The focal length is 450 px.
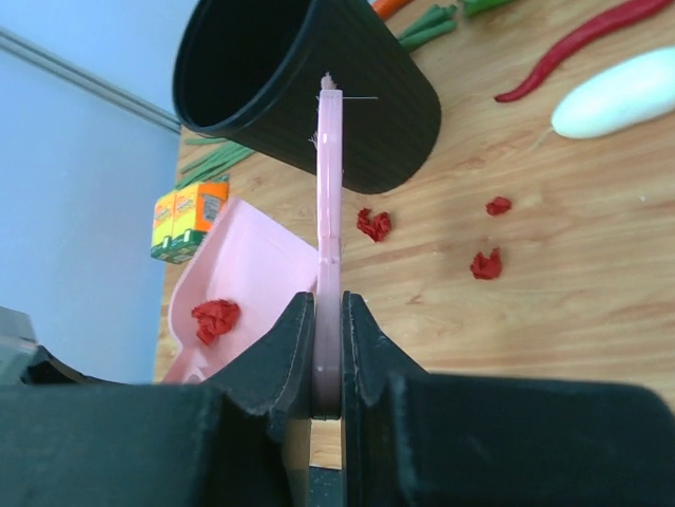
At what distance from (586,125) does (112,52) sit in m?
0.86

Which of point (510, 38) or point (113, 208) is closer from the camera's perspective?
point (510, 38)

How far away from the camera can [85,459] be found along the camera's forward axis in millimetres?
30

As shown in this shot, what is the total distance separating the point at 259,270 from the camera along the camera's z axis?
1.221ft

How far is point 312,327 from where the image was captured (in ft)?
0.41

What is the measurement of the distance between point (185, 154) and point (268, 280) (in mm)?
764

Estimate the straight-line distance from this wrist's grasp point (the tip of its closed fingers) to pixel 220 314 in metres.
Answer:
0.23

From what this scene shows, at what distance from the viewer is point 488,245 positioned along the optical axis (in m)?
0.52

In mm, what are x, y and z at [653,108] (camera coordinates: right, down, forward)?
(290, -133, 418)

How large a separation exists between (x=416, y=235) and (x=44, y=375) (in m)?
0.43

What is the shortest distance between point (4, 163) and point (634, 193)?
0.97 meters

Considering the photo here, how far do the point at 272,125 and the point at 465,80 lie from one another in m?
0.29

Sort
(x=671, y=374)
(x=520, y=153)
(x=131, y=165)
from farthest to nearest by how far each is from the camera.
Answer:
(x=131, y=165)
(x=520, y=153)
(x=671, y=374)

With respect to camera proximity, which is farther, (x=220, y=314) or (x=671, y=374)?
(x=671, y=374)

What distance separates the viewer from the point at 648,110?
42.0 cm

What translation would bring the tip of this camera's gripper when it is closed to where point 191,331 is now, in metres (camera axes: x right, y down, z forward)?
(-0.112, 0.048, 0.225)

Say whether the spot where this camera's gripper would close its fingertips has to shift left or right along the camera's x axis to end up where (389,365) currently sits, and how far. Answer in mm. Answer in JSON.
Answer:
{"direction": "right", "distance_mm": 20}

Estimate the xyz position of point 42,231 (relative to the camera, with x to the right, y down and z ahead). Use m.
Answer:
(-0.558, -0.041, 0.834)

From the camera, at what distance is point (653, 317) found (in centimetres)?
40.7

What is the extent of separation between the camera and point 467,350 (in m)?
0.51

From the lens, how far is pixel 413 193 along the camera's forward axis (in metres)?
0.60

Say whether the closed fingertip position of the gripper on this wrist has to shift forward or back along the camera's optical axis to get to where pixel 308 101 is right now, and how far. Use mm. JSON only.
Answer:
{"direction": "forward", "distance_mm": 280}

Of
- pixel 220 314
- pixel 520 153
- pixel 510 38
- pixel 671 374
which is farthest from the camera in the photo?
pixel 510 38

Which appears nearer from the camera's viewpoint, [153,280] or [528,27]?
[528,27]

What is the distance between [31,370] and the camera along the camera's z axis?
0.28 metres

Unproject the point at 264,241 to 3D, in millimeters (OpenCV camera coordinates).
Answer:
(-61, -10, 376)

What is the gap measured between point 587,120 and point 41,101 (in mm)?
955
